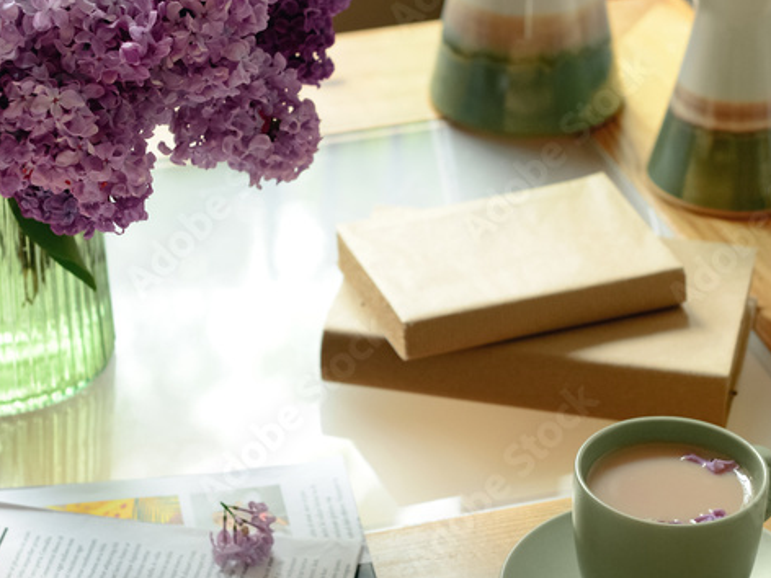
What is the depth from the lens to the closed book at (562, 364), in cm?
98.0
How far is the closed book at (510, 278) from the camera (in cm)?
100.7
